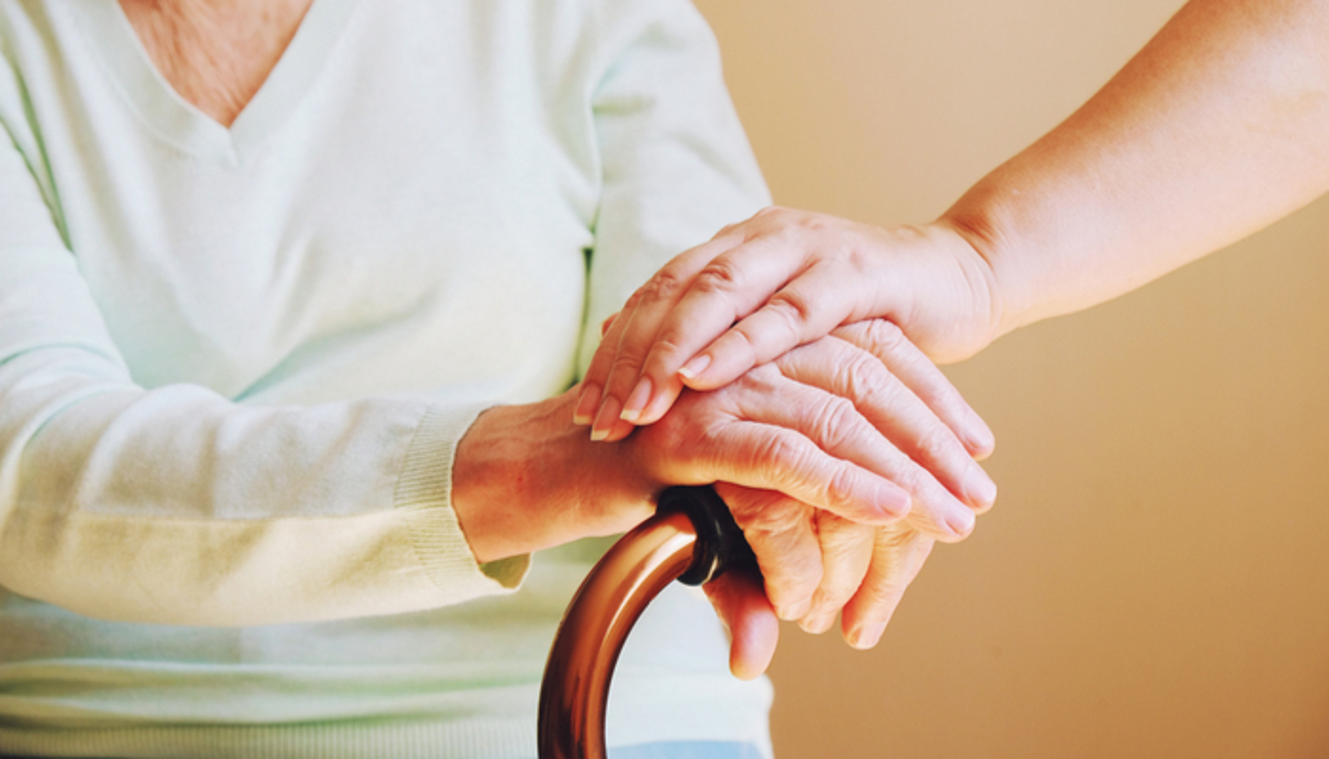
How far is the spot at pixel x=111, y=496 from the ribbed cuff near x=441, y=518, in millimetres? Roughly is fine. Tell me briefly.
Roughly 164 mm in a straight line.
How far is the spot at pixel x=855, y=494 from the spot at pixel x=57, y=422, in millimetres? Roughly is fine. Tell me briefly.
Roughly 387 mm in a straight line.
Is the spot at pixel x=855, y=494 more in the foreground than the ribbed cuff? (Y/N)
Y
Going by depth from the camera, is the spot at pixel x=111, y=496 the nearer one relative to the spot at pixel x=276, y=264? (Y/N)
Y
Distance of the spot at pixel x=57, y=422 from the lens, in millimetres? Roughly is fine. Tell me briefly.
585 mm from the camera.
